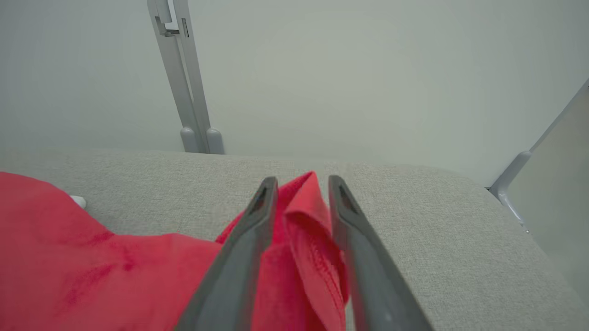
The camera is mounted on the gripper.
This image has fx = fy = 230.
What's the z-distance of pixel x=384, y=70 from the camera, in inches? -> 20.6 inches
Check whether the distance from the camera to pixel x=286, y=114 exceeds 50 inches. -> no
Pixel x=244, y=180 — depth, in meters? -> 0.303 meters
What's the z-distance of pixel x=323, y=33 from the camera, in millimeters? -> 476 millimeters
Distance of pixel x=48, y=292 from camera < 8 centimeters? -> no
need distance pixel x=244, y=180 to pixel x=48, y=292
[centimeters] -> 20.1 centimeters
